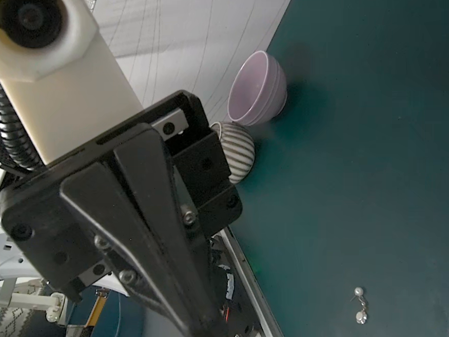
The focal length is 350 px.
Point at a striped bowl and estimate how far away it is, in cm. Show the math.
Position in the image: (236, 149)
Edges: (228, 121), (247, 175)
Size in the image = sqrt((247 - 228)**2 + (175 - 121)**2) = 57 px
Actual size ~ 8.7 cm
Depth = focal length * actual size / size in the image = 350 * 8.7 / 57 = 53.4 cm
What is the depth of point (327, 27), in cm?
51.5
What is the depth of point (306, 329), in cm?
37.8
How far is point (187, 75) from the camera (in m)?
0.667
